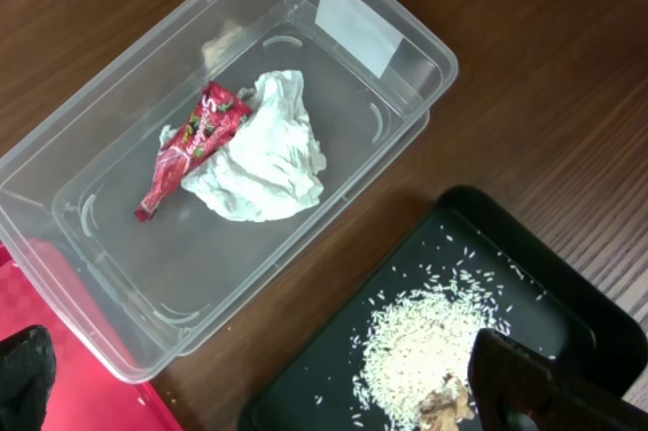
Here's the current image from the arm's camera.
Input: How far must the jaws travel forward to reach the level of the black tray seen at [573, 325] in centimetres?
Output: 21.1 cm
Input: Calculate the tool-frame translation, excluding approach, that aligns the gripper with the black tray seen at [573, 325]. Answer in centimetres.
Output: 26.1 cm to the right; 18.3 cm down
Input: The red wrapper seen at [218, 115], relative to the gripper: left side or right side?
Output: left
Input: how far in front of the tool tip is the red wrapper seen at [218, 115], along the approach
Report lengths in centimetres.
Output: 29.9 cm
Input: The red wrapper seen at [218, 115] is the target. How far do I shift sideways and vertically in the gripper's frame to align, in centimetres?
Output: 3.9 cm to the left; 2.8 cm down
